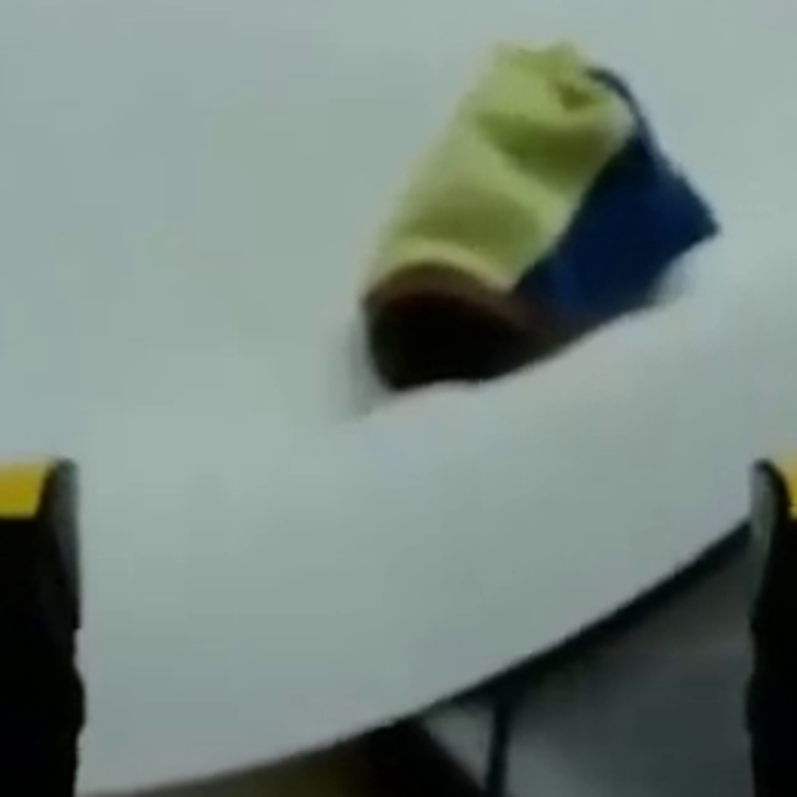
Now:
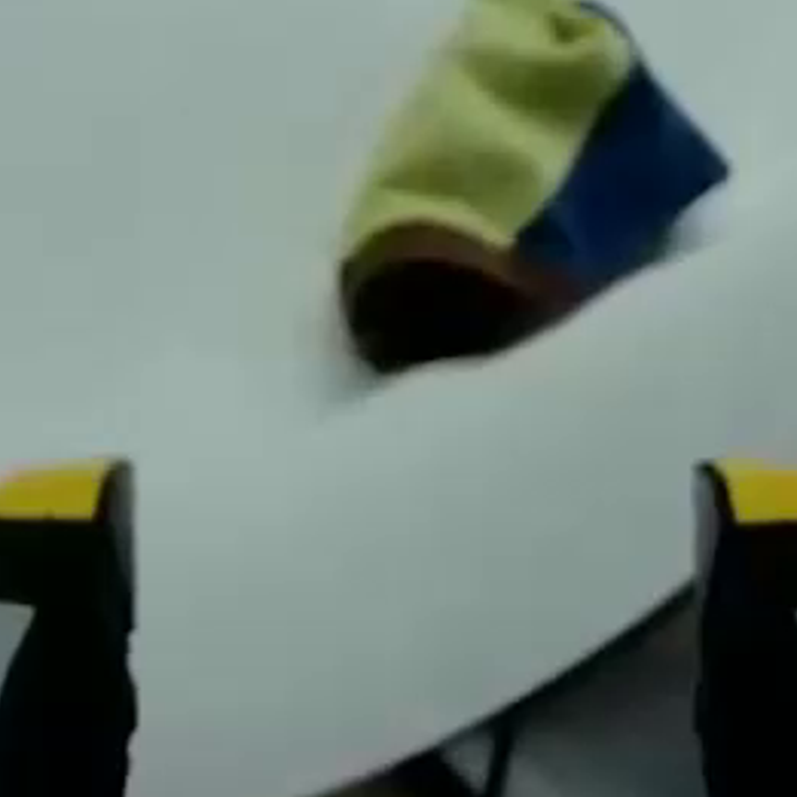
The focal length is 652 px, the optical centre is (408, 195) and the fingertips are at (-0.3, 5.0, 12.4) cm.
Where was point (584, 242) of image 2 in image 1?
[578, 288]
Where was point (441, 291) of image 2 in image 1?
[448, 324]
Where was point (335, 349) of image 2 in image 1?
[356, 369]
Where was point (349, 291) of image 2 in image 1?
[370, 320]
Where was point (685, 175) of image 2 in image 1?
[675, 232]
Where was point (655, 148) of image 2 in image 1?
[647, 206]
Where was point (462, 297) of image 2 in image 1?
[466, 331]
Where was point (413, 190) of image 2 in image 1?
[430, 235]
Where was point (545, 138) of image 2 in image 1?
[548, 195]
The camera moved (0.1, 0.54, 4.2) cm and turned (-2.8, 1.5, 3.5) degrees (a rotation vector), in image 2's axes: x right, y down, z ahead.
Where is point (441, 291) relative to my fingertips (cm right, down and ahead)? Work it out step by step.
Match in image 1: (448, 324)
Lens distortion: small
With the camera's turn undone = (448, 324) rotated by (2.8, -1.5, -3.5) degrees = (437, 289)
Shift in x = 437 - 441 = -4 px, too small to triangulate
Depth ~ 26.7 cm
Right of the camera = (x - centre x) * depth / focal length = (441 - 408) * 26.7 / 652 = 1.4 cm
Down from the camera = (y - centre y) * depth / focal length = (291 - 195) * 26.7 / 652 = 3.9 cm
Offset = (right, down, depth) - fingertips = (1.4, 3.9, 26.7) - (-0.3, 5.0, 12.4) = (1.7, -1.1, 14.3) cm
If I closed now, would that point be between the fingertips? no
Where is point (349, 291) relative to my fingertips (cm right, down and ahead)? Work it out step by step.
Match in image 1: (370, 320)
Lens distortion: small
With the camera's turn undone = (370, 320) rotated by (2.8, -1.5, -3.5) degrees = (360, 290)
Shift in x = 360 - 349 = 11 px
Pixels from centre = 360 - 408 = -48 px
Depth = (focal length * move right - pixels from centre * move ahead) / shift = (652 * 0.1 - (-48) * 4.2) / 11 = (65.2 - (-201.6)) / 11 = 266.8 / 11 = 24.3 cm
Right of the camera = (x - centre x) * depth / focal length = (349 - 408) * 24.3 / 652 = -2.2 cm
Down from the camera = (y - centre y) * depth / focal length = (291 - 195) * 24.3 / 652 = 3.6 cm
Offset = (right, down, depth) - fingertips = (-2.2, 3.6, 24.3) - (-0.3, 5.0, 12.4) = (-1.9, -1.4, 11.9) cm
If I closed now, would that point be between the fingertips? no
